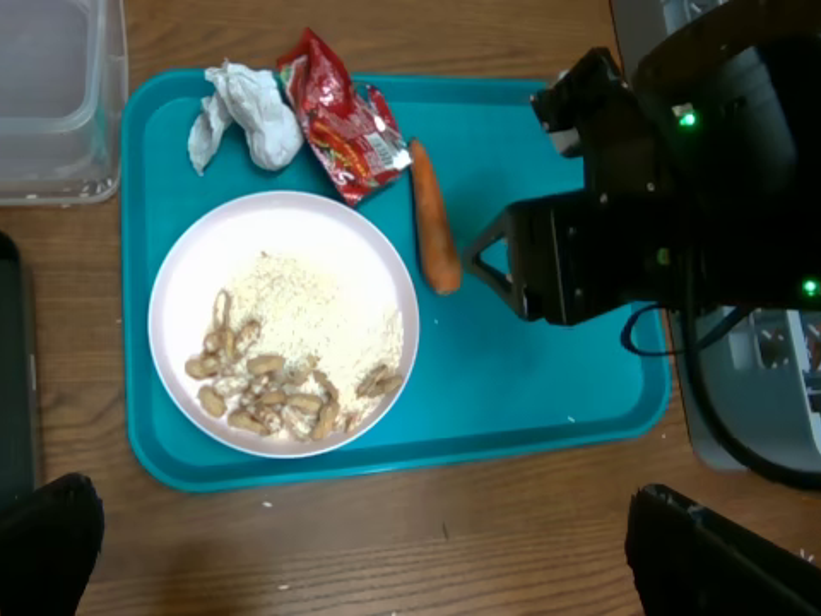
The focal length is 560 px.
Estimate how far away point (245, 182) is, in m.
0.415
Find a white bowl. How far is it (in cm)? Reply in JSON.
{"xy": [271, 221], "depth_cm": 40.4}
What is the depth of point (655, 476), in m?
0.443
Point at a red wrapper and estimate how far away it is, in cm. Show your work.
Pixel: (348, 120)
Edges: (297, 44), (385, 183)
Size in pixels = √((385 - 297)² + (183 - 44)²) = 165 px
Physical size ≈ 12.1 cm
Depth = focal length × physical size / size in pixels = 560 × 12.1 / 165 = 41.1 cm
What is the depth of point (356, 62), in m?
0.460
